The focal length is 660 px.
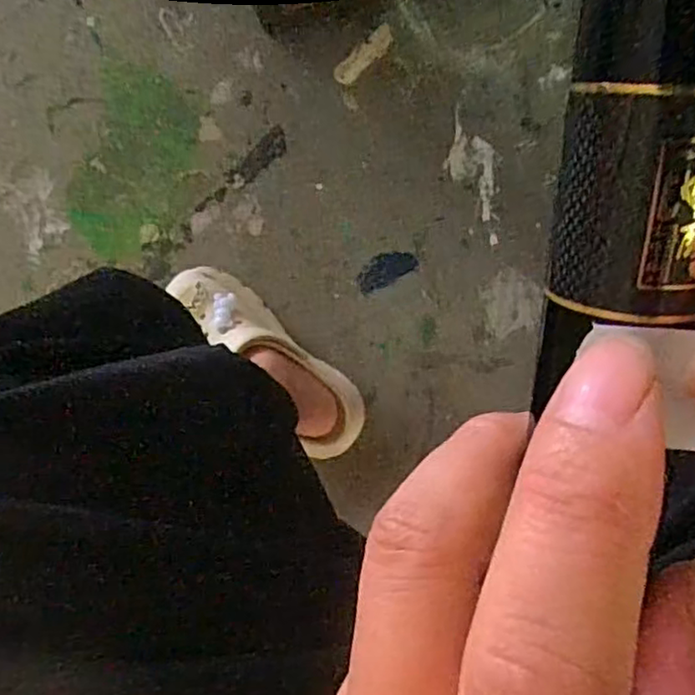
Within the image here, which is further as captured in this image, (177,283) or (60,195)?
(60,195)

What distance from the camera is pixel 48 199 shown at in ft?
2.59

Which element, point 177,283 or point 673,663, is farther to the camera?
point 177,283

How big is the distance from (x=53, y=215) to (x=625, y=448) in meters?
0.82

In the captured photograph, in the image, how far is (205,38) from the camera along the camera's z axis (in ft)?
2.49

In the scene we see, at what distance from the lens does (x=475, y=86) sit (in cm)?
74.2

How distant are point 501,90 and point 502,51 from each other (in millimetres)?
46

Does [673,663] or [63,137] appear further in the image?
[63,137]

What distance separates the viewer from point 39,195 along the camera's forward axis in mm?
789

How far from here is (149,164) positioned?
776mm

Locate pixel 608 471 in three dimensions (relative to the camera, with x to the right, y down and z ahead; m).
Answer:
(0.031, 0.015, 0.079)

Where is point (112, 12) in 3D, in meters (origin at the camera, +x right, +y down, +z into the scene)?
(-0.280, -0.398, 0.785)

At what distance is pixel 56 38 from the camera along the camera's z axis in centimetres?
79.4

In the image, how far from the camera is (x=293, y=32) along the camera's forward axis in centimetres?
76.4

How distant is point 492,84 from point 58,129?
0.51m

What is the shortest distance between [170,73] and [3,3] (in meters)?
0.23

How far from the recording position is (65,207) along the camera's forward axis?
0.79 metres

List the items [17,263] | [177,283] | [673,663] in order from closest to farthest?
[673,663] < [177,283] < [17,263]

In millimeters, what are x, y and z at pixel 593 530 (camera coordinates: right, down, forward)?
(29, 21, 77)

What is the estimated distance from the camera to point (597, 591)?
75 millimetres

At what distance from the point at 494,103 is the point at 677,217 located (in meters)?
0.71

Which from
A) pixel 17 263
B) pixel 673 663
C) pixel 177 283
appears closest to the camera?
pixel 673 663

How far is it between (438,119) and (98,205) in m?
0.41
